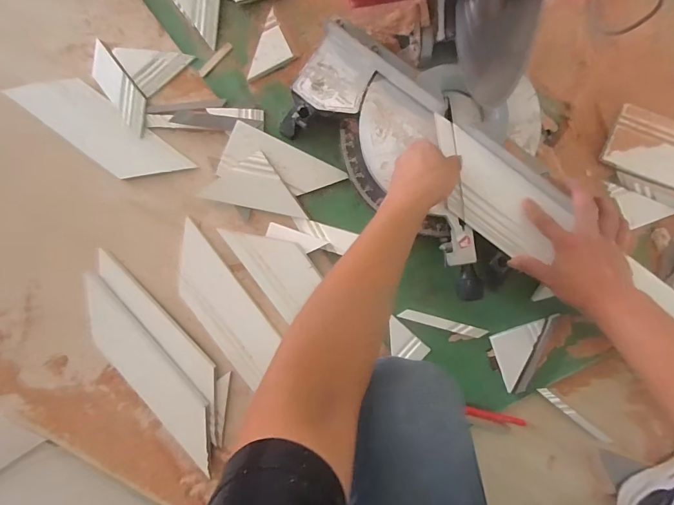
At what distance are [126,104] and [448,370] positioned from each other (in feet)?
2.327

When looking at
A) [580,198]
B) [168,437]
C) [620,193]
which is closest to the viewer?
[580,198]

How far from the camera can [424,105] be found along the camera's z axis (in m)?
0.569

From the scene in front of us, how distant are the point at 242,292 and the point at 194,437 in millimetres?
257

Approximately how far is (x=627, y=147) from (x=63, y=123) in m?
0.917

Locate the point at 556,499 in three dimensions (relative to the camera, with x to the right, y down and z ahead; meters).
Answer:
(0.365, 0.411, 0.648)

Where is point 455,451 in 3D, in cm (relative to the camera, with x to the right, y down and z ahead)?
(11.0, 18.6, 36.5)

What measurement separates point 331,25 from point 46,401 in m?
0.796

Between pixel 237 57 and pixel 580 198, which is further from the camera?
pixel 237 57

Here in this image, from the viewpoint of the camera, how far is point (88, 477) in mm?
736

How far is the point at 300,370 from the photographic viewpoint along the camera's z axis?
0.293 metres

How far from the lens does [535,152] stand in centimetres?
57.0

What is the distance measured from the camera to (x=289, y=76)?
26.08 inches

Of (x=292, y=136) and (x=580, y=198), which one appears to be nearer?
(x=580, y=198)

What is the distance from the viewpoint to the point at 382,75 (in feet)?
1.875

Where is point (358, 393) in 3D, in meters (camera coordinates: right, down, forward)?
(0.018, 0.118, 0.326)

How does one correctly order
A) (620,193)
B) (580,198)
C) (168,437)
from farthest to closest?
(168,437)
(620,193)
(580,198)

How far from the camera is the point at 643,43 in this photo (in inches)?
24.75

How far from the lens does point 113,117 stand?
666mm

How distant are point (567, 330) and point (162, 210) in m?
0.705

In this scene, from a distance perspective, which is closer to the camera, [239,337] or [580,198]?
[580,198]

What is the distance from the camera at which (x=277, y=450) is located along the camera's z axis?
9.82 inches

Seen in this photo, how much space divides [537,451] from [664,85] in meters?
0.641
